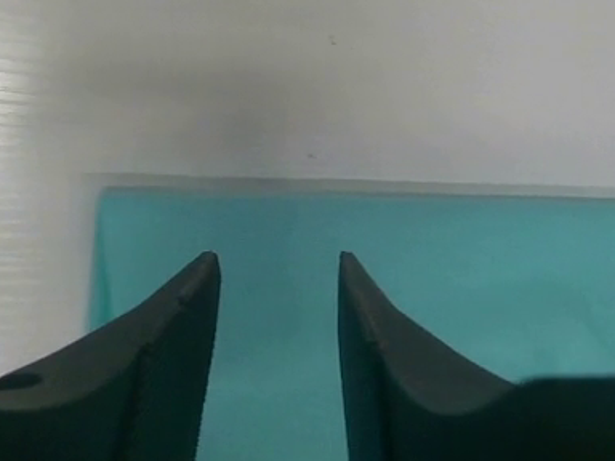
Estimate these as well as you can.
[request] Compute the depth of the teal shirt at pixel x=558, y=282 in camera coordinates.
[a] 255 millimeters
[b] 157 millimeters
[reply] [a]
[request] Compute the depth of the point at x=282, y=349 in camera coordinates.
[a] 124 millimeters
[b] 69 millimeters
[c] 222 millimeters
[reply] [c]
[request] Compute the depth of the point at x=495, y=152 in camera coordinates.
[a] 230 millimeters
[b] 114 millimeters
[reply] [a]
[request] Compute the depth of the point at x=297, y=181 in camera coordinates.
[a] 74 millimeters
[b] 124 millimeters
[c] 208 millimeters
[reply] [c]
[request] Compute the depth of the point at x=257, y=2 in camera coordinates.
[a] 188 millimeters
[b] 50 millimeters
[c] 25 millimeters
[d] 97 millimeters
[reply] [a]
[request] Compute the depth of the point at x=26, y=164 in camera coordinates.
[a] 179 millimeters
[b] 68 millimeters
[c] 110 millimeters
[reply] [a]
